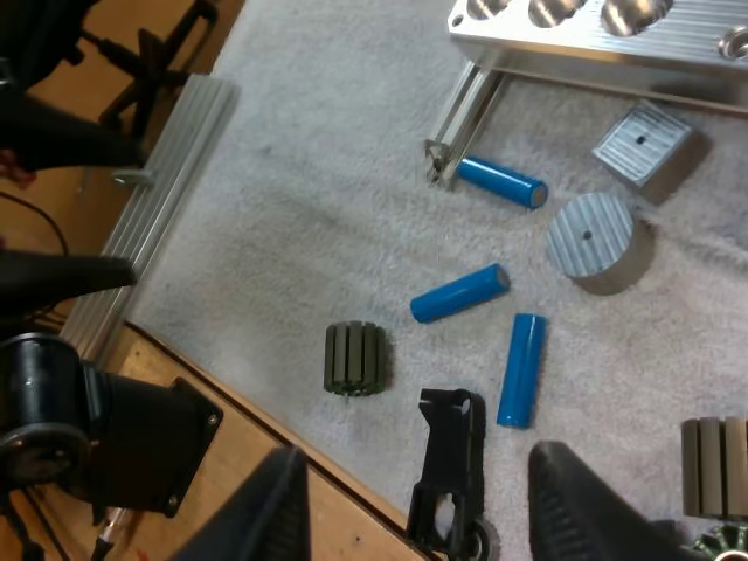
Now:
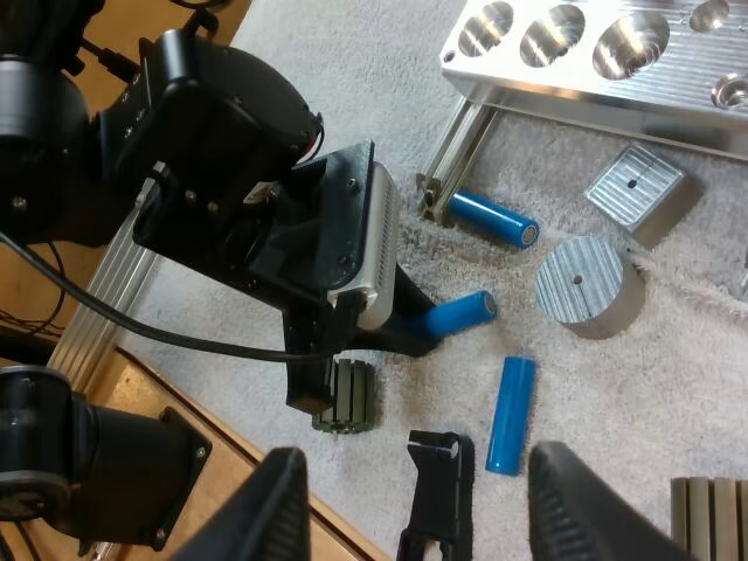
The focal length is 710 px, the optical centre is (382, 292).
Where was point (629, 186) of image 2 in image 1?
[638, 142]
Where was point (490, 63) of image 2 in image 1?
[498, 26]
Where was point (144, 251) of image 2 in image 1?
[151, 228]
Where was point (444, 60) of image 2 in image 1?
[452, 24]
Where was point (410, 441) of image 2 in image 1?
[422, 399]
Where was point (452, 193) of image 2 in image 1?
[461, 158]
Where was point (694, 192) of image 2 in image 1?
[702, 148]
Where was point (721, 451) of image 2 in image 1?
[730, 397]
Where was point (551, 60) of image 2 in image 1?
[558, 21]
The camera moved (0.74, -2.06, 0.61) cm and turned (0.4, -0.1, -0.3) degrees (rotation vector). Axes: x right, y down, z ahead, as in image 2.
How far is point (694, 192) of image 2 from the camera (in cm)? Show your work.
In image 1: (702, 148)
Lens distortion: small
With the camera's turn undone = (702, 148) rotated by (-0.4, 0.1, 0.3) degrees = (704, 155)
Disparity in y = 155 - 192 = -37 px
Pixels from centre = 155 - 292 = -137 px
Depth = (focal length × move down - pixels from centre × move ahead) / disparity = (710 × (-2.06) - (-137) × 0.61) / (-37) = (-1462.6 - (-83.57)) / (-37) = -1379.03 / (-37) = 37.3 cm
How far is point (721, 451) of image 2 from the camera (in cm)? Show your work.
In image 1: (730, 397)
Lens distortion: small
With the camera's turn undone = (730, 397) rotated by (-0.4, 0.1, 0.3) degrees = (731, 404)
Disparity in y = 404 - 451 = -47 px
Pixels from centre = 404 - 292 = 112 px
Depth = (focal length × move down - pixels from centre × move ahead) / disparity = (710 × (-2.06) - 112 × 0.61) / (-47) = (-1462.6 - 68.32) / (-47) = -1530.92 / (-47) = 32.6 cm
